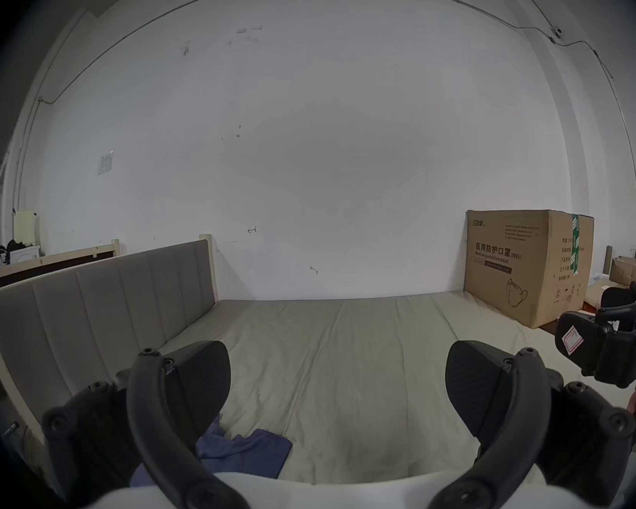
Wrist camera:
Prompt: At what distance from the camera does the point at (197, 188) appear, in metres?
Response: 1.126 metres

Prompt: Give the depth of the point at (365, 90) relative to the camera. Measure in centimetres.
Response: 98.5 centimetres

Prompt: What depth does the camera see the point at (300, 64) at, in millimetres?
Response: 972 millimetres

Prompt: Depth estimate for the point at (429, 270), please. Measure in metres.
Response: 1.143 metres

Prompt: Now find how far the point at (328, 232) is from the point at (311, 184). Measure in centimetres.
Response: 27.2 centimetres

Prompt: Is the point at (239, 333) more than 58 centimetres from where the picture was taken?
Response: yes

